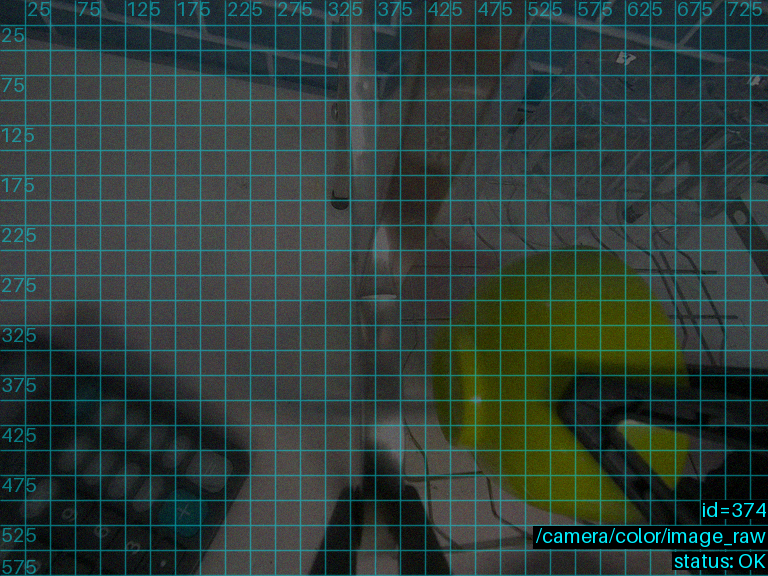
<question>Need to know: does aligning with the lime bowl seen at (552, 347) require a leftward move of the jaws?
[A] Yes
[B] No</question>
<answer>B</answer>
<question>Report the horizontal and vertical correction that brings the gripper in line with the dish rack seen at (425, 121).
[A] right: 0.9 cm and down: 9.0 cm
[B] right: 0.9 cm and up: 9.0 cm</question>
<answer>B</answer>
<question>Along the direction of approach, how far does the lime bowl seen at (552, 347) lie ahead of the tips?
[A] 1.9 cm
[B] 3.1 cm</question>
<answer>A</answer>
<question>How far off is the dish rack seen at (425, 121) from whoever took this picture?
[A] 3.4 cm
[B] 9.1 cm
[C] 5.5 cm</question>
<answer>C</answer>
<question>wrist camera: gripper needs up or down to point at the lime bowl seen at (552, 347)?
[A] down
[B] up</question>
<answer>B</answer>
